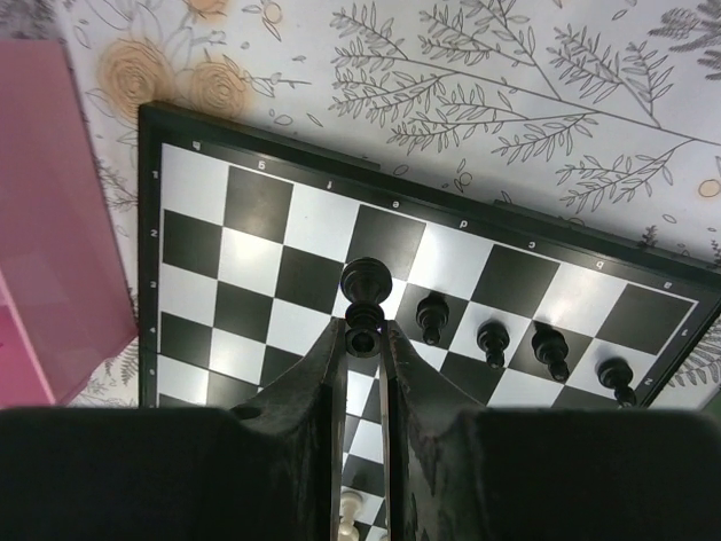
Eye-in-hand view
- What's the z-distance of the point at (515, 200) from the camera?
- Approximately 20.8cm
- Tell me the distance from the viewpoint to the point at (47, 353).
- Approximately 21.3cm
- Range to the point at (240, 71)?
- Approximately 20.4cm
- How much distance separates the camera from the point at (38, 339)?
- Approximately 20.7cm
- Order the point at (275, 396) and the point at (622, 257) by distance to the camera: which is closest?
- The point at (275, 396)
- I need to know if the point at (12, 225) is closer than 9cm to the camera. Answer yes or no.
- No
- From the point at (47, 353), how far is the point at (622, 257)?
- Approximately 26.9cm
